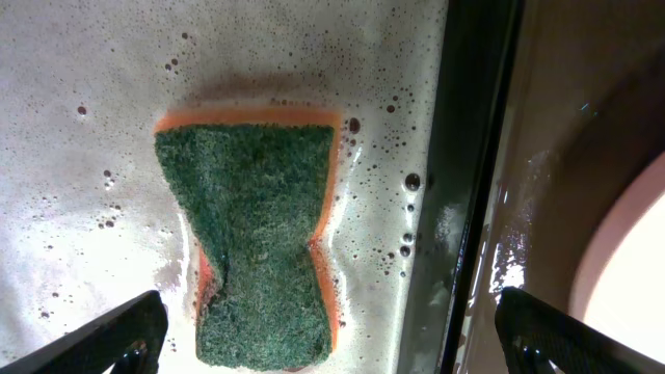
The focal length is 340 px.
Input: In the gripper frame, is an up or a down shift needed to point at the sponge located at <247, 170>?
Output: up
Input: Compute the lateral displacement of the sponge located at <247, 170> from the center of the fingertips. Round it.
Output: 2 centimetres to the left
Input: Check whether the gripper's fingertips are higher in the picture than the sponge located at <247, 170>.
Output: no
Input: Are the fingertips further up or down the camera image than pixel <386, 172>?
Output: down
